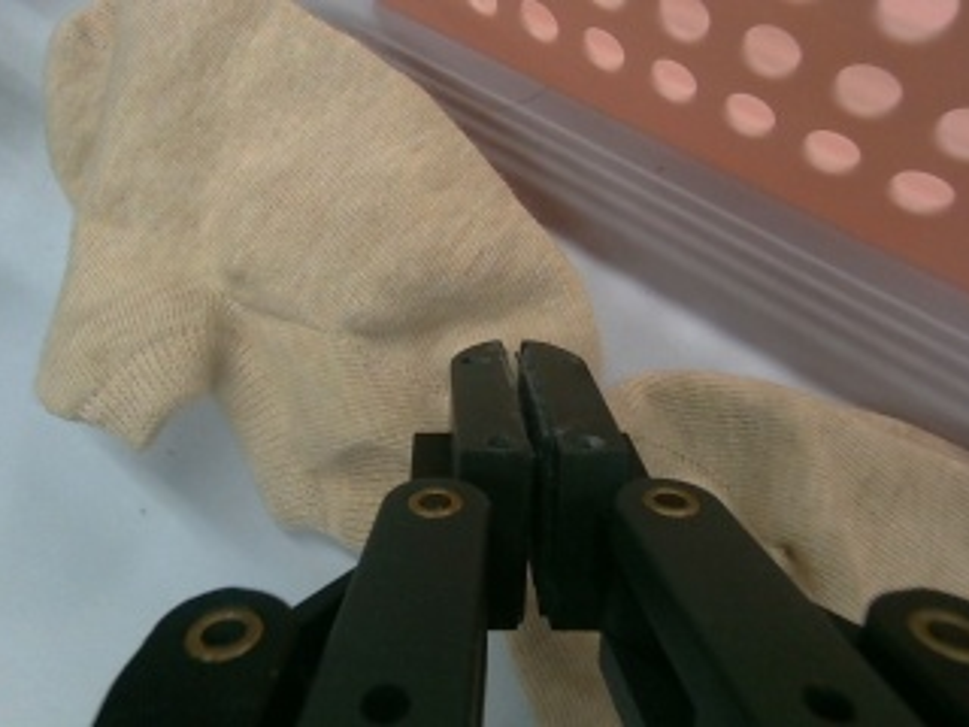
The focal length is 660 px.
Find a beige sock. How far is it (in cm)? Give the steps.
Position in the image: (310, 246)
Endpoints: (226, 406), (388, 67)
Size in the image = sqrt((388 - 226)^2 + (406 - 67)^2) = 376 px
Real size ≈ 7.0 cm
Depth = focal length * real size / size in the image = 660 * 7.0 / 376 = 12.3 cm
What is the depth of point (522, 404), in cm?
9.1
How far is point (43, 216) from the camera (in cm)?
16.8
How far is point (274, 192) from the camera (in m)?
0.119
